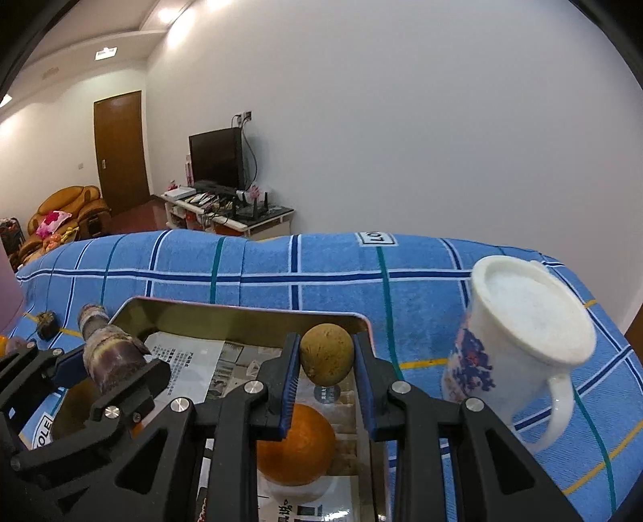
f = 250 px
What distance is the spot at pixel (173, 294) from the camera at, in m?
0.206
How much distance separates the camera from the spot at pixel (359, 243), in m?
0.230
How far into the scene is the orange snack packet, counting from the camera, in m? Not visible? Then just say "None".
None
Estimate the real-world distance between the spot at pixel (374, 234) and the blue checked cloth at (281, 269). Measure in m. Not visible? Then just say "None".
0.100
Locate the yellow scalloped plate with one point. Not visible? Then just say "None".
None
Does the photo show a white mug?
Yes
